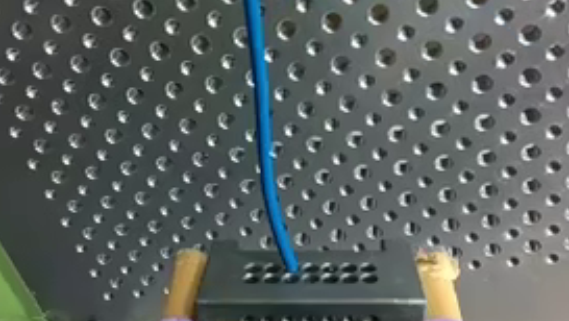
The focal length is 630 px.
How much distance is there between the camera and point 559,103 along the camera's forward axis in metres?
0.28

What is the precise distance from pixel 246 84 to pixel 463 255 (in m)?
0.15

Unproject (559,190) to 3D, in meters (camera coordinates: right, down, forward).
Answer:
(0.136, 0.015, 0.306)

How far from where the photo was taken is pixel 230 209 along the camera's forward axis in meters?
0.33

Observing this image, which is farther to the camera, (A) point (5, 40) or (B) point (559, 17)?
(A) point (5, 40)

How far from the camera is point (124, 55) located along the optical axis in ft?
0.96

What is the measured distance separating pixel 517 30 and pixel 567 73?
0.104ft

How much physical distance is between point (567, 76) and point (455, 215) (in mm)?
89

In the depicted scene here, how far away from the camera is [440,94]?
0.938ft

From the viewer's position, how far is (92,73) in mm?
298

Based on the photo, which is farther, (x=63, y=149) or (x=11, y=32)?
(x=63, y=149)

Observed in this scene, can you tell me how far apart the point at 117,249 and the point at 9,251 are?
2.64 inches

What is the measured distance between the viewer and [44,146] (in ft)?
1.08

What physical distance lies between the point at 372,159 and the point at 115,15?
13.5cm

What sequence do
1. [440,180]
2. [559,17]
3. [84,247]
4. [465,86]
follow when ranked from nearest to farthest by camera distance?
[559,17], [465,86], [440,180], [84,247]

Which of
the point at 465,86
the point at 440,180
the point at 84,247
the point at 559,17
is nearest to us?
the point at 559,17

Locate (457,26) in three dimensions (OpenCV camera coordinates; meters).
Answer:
(0.074, -0.057, 0.268)

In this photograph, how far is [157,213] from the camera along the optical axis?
0.34 m

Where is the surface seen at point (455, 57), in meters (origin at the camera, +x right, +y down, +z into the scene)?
(0.075, -0.045, 0.273)

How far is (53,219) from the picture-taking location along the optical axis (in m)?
0.35

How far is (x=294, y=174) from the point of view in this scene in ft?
1.04

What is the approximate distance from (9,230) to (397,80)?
0.23 m

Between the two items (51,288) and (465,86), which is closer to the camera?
(465,86)
